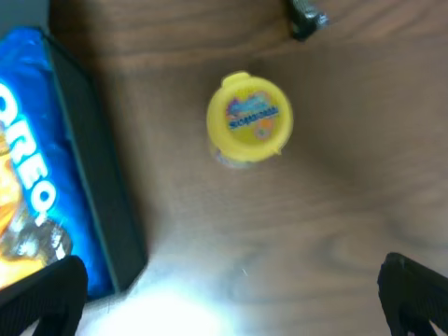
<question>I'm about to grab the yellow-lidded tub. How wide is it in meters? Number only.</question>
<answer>0.055</answer>
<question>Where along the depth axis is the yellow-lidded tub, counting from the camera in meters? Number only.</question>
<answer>0.193</answer>
